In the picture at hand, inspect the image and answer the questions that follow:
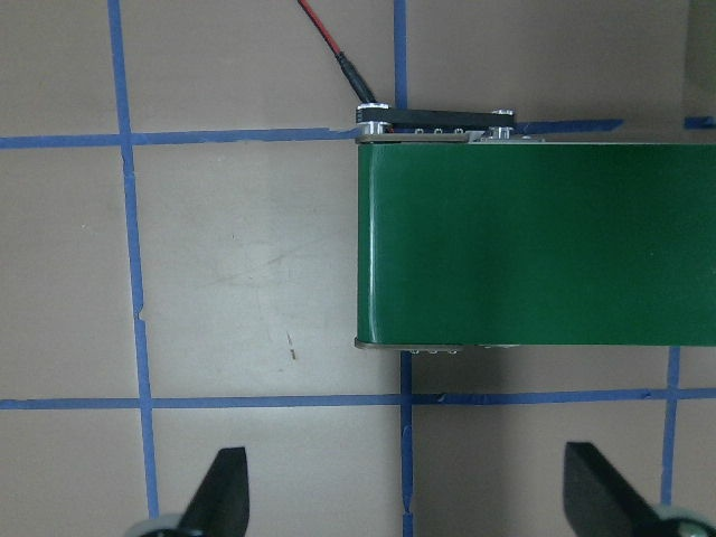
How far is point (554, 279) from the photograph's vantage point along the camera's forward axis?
383 mm

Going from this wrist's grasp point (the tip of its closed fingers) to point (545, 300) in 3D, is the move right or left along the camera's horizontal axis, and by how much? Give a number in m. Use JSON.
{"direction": "right", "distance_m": 0.124}

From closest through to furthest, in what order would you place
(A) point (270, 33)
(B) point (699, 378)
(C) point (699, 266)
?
(C) point (699, 266) < (A) point (270, 33) < (B) point (699, 378)

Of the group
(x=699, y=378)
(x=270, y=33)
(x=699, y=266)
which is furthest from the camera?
(x=699, y=378)

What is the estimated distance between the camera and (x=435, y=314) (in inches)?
15.19

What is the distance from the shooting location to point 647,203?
37.8cm

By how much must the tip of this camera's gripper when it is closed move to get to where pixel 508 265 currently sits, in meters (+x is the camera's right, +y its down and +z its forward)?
(0.096, -0.061, 0.223)

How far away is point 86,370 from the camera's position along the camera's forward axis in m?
0.477

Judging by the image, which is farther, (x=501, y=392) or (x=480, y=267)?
(x=501, y=392)

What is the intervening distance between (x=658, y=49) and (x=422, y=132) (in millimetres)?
226

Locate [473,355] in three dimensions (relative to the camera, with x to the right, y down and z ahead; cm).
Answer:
(10.1, 7.6, 46.6)

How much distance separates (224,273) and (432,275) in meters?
0.191

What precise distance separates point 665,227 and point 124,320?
0.452m

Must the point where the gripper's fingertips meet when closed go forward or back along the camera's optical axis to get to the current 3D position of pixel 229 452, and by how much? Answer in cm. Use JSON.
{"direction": "back", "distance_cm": 1.9}

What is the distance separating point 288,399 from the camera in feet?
1.561

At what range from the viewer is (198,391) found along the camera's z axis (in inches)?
18.79

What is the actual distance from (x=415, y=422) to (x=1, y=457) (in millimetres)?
393

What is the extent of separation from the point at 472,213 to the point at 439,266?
46mm

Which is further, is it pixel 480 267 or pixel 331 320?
pixel 331 320

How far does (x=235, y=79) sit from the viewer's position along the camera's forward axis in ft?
1.447

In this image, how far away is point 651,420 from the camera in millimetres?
469

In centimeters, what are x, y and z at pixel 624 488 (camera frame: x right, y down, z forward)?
(6.0, 5.0, 11.8)

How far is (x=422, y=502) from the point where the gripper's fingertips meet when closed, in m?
0.366

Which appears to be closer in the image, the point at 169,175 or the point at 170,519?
the point at 169,175

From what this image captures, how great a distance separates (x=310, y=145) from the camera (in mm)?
447

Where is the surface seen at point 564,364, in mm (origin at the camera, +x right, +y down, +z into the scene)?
(182, 84, 465)

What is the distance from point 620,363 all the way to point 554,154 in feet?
0.691
